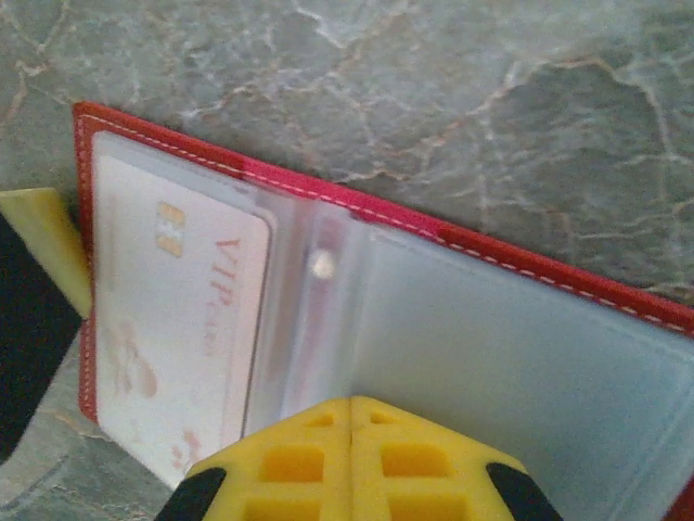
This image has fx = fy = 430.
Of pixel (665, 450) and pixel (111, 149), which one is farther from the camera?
Pixel (111, 149)

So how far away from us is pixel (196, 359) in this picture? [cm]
11.2 cm

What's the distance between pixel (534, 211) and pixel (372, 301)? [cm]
3.4 cm

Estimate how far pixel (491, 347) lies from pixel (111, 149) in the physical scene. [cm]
10.3 cm

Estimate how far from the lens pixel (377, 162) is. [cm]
7.9 cm

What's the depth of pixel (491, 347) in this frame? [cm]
7.6 cm

